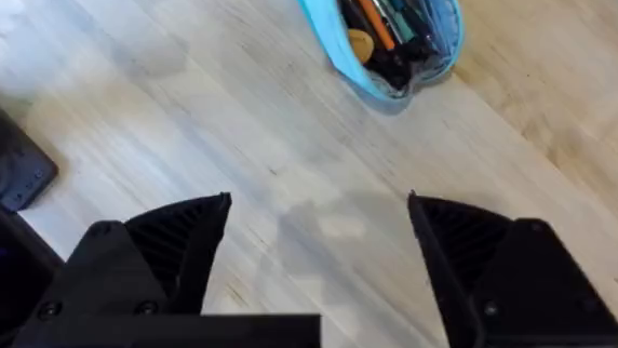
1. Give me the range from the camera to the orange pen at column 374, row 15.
About 15.2 in.
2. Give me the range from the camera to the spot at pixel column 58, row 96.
About 18.0 in.
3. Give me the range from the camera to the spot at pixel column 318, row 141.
About 16.9 in.
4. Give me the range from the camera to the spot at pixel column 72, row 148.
About 17.9 in.
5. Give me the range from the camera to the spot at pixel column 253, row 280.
About 17.1 in.
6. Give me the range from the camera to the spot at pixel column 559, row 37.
About 16.1 in.
